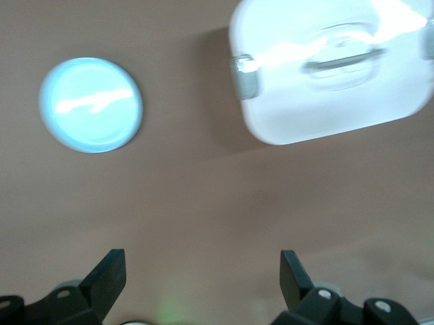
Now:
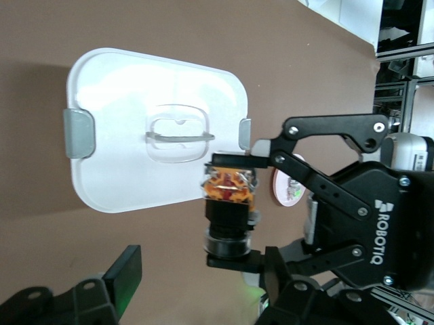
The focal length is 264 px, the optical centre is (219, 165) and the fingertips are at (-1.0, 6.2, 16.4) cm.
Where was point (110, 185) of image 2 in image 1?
[277, 119]
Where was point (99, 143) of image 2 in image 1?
[263, 82]
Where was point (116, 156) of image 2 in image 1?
[280, 92]
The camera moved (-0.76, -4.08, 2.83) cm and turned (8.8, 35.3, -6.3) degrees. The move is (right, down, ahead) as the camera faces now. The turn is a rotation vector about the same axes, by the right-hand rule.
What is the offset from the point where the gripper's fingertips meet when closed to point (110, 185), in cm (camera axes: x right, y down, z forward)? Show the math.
Match in image 1: (277, 119)
Lens distortion: small
Corrected for the turn = (277, 119) rotated by (-8.8, -35.3, 6.3) degrees = (111, 157)
Shift in y = 157 - 185 = -28 px
Pixels from centre = 157 - 165 = -8 px
Depth = (focal length * move down - pixels from centre * move ahead) / shift = (264 * (-4.08) - (-8) * 2.83) / (-28) = (-1077.12 - (-22.64)) / (-28) = -1054.48 / (-28) = 37.7 cm
Right of the camera: about -15.7 cm
Down from the camera: about 2.9 cm
Offset = (right, down, depth) - fingertips = (-15.7, 2.9, 37.7) - (-1.0, 6.2, 16.4) = (-14.7, -3.3, 21.3) cm
Would the fingertips close on that exact spot? no
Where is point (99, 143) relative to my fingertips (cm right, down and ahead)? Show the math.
Match in image 1: (263, 82)
Lens distortion: small
Corrected for the turn = (263, 82) rotated by (-8.8, -35.3, 6.3) degrees = (100, 117)
Shift in y = 117 - 143 = -26 px
Pixels from centre = 117 - 165 = -48 px
Depth = (focal length * move down - pixels from centre * move ahead) / shift = (264 * (-4.08) - (-48) * 2.83) / (-26) = (-1077.12 - (-135.84)) / (-26) = -941.28 / (-26) = 36.2 cm
Right of the camera = (x - centre x) * depth / focal length = (99 - 219) * 36.2 / 264 = -16.5 cm
Down from the camera = (y - centre y) * depth / focal length = (143 - 165) * 36.2 / 264 = -3.0 cm
Offset = (right, down, depth) - fingertips = (-16.5, -3.0, 36.2) - (-1.0, 6.2, 16.4) = (-15.5, -9.2, 19.8) cm
Would the fingertips close on that exact spot? no
